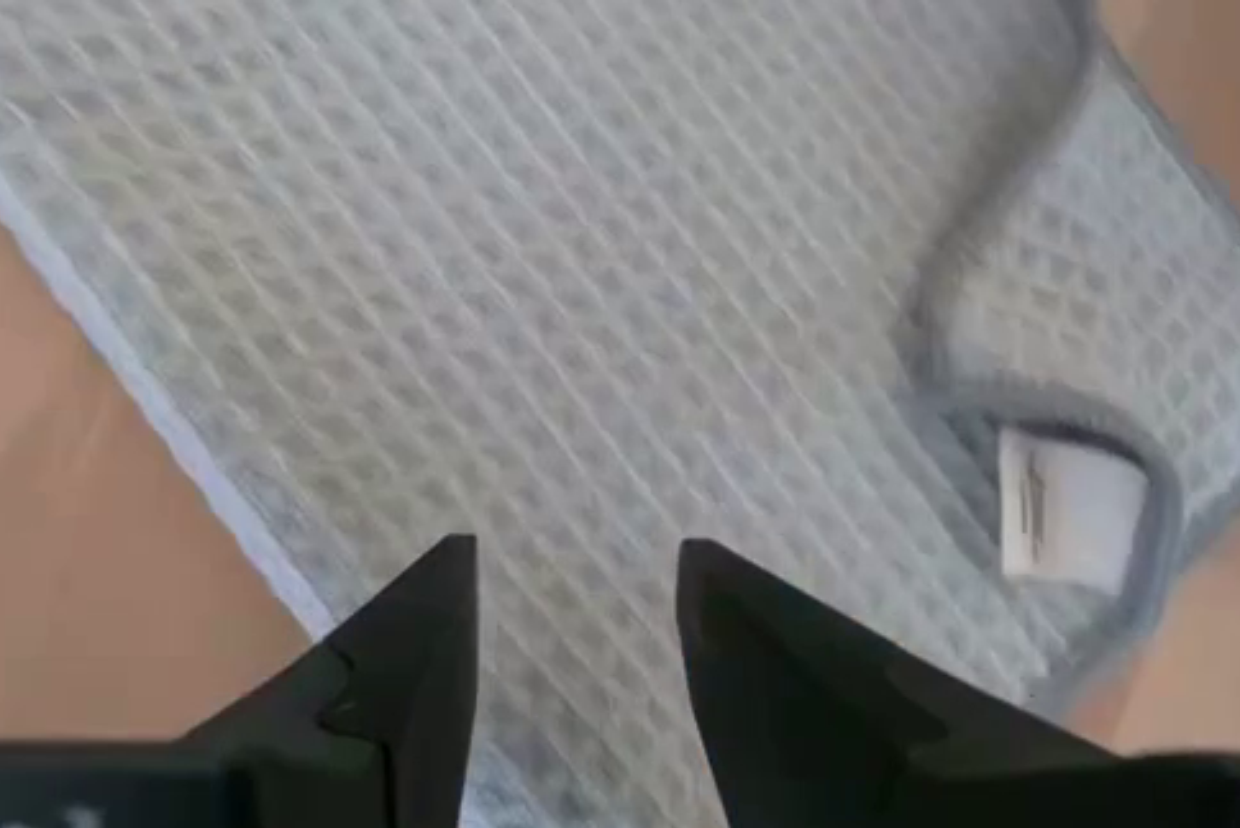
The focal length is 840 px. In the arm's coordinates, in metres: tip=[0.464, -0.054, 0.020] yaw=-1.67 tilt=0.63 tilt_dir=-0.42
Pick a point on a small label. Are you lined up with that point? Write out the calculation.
Small label: pixel (1074, 488)
Going straight down, the gripper lands at: (538, 610)
Gap right in the image: about 0.098 m
Gap up in the image: about 0.023 m
Image right, in the arm's axes = (cos(yaw), sin(yaw)) = (cos(-1.67), sin(-1.67)) = (-0.099, -0.995)
Image up, in the arm's axes = (-sin(yaw), cos(yaw)) = (0.995, -0.099)
Move = gap right * image right + gap up * image up = 0.098 * (-0.099, -0.995) + 0.023 * (0.995, -0.099) = (0.013, -0.100) m
Target = tip + move = (0.464, -0.054) + (0.013, -0.100) = (0.477, -0.154) m
Length of the move = sqrt(0.013^2 + (-0.100)^2) = 0.101 m
Lined up (within 0.02 m)? 0.101 >= 0.02, so no
